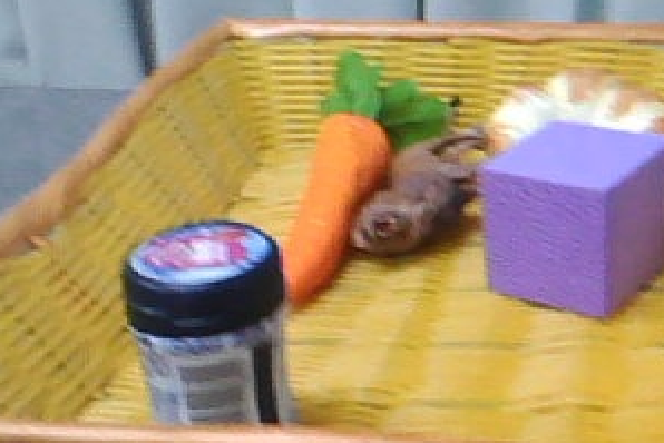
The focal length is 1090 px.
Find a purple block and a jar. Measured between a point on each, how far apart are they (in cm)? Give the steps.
Purple block: pixel (580, 234), depth ~ 43.1 cm
Jar: pixel (203, 283), depth ~ 31.3 cm
Offset in the image plane ~ 12.7 cm
Depth offset = 43.1 - 31.3 = 11.8 cm
Distance = sqrt(offset in the image plane**2 + depth offset**2) = sqrt(12.7**2 + 11.8**2) = 17.3 cm
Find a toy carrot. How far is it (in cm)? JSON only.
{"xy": [370, 121], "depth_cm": 54.6}
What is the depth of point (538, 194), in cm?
43.6
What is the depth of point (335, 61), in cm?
60.2
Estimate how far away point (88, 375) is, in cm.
40.8
